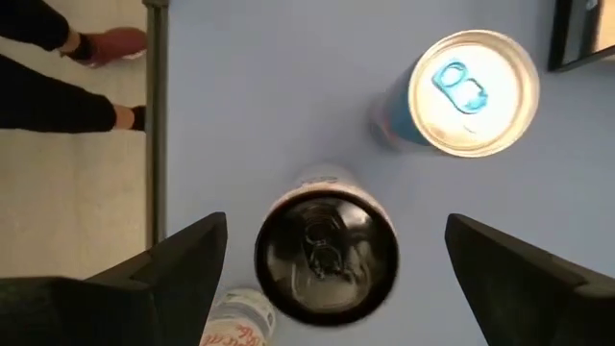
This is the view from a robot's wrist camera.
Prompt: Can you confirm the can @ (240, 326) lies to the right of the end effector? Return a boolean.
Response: False

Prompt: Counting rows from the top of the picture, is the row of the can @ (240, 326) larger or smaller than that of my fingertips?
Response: Larger.

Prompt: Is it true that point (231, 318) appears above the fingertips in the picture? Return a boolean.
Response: False.

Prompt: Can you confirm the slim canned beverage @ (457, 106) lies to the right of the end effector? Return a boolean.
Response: True

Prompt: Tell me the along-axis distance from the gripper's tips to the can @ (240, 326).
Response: 7.4 centimeters.

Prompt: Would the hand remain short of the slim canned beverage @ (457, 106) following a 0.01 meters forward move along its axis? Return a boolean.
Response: True

